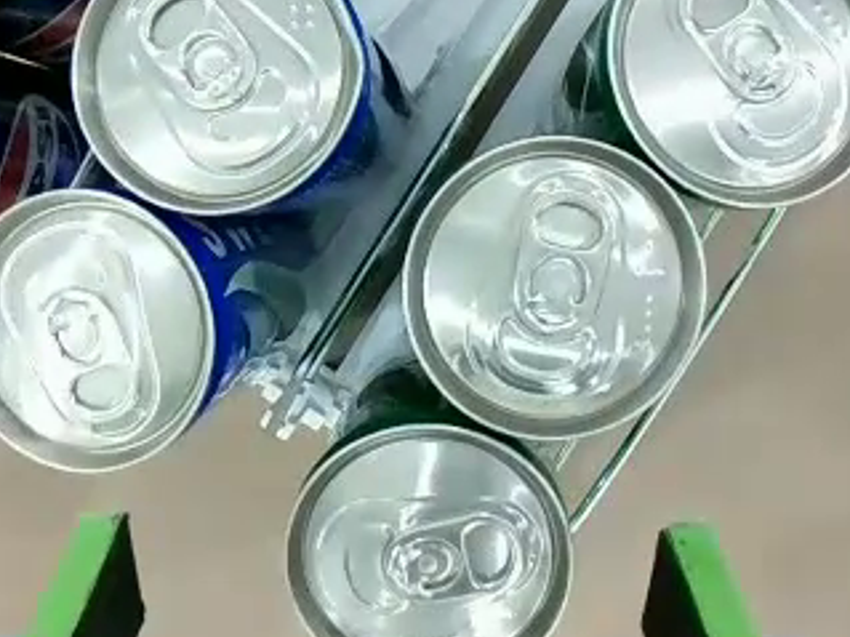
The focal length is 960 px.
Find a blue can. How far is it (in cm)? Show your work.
Position in the image: (233, 89)
Endpoints: (103, 160), (348, 3)
Apparent size = sqrt((348 - 103)^2 + (160 - 3)^2) = 291 px
Real size: about 5.0 cm
Depth = focal length * real size / apparent size = 960 * 5.0 / 291 = 16.5 cm
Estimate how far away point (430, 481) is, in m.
0.163
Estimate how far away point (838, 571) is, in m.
0.299
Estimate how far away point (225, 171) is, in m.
0.163
